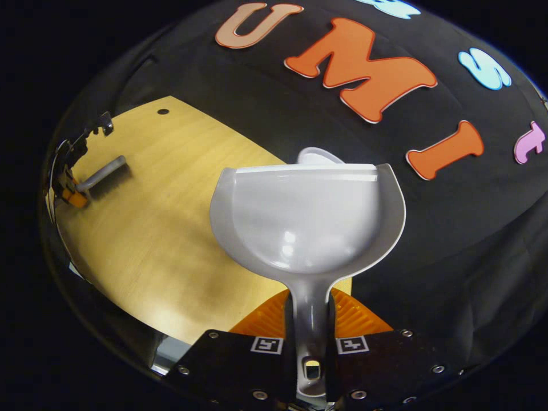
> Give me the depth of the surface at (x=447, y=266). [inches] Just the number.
18.9
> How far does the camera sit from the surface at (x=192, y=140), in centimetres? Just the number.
48.8
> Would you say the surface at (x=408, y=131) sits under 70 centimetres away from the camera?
yep
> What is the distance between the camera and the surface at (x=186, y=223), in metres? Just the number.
0.362
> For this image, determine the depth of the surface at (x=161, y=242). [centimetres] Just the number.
30.8
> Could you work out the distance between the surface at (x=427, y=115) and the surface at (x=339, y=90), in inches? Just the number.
10.2
